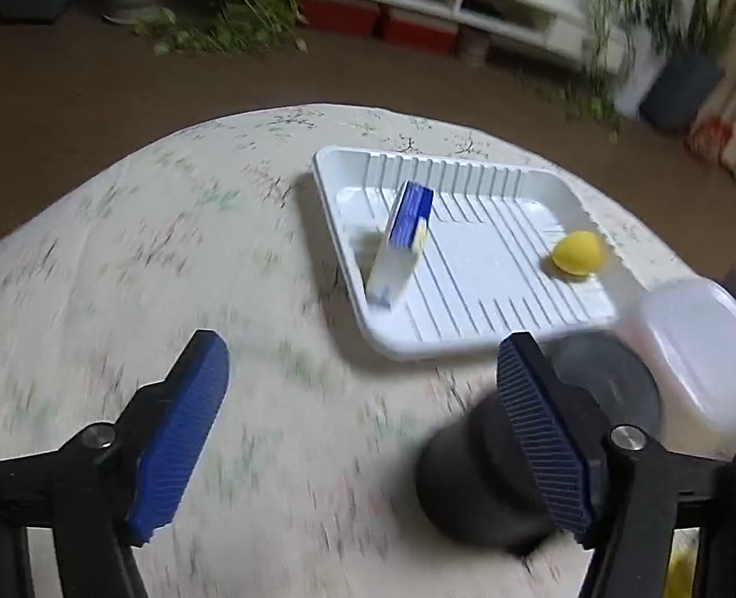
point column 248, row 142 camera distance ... 40.8 cm
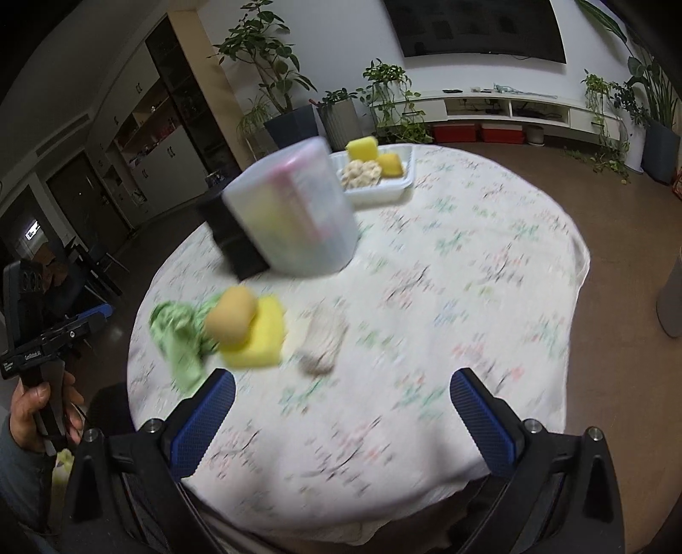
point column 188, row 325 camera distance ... 20.7 cm
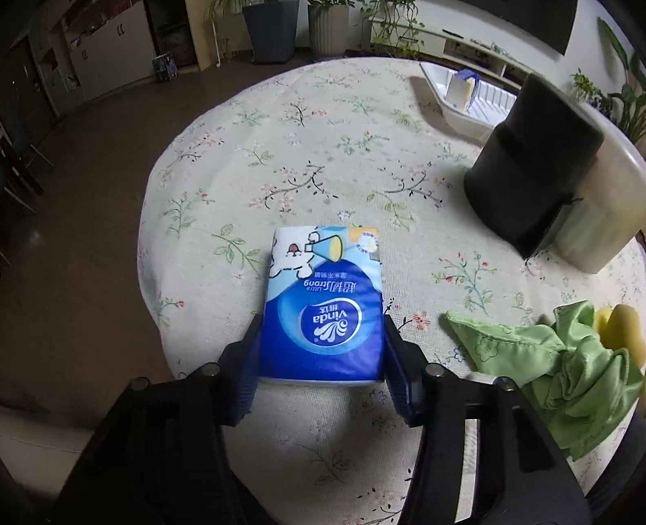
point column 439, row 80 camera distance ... 28.8 cm
